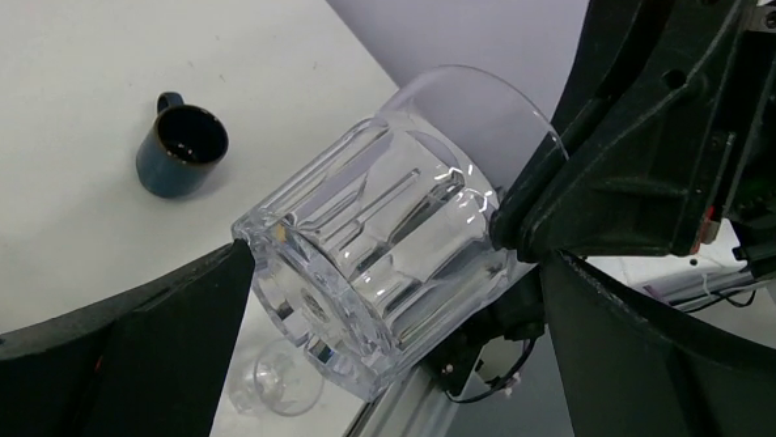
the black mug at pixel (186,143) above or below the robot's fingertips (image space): above
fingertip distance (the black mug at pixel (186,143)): 411mm
